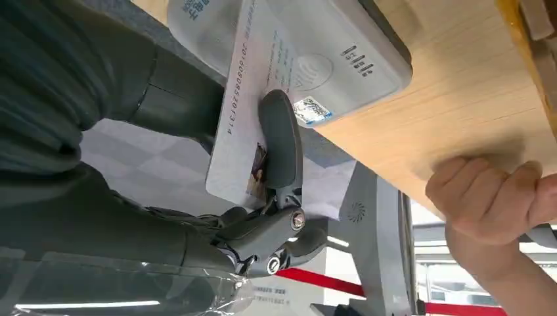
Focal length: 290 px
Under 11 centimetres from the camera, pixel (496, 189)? No
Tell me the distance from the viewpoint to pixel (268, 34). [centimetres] 12.5 centimetres
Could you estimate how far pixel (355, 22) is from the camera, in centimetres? 12.9 centimetres
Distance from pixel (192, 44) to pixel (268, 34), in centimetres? 5.3 centimetres
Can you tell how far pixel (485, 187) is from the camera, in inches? 10.5 inches
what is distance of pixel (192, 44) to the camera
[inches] 6.1 inches
